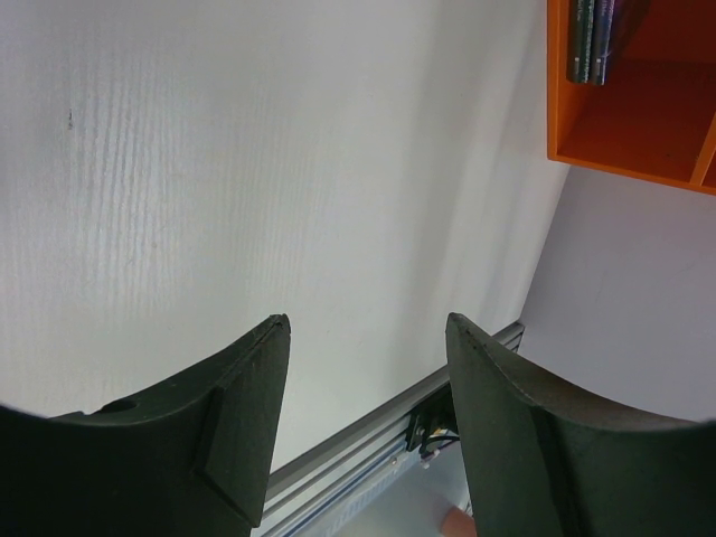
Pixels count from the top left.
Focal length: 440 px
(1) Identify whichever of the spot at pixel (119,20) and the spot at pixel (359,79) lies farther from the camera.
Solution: The spot at pixel (359,79)
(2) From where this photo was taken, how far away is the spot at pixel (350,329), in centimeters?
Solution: 38.8 centimeters
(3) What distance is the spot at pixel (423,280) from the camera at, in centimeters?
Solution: 46.4 centimeters
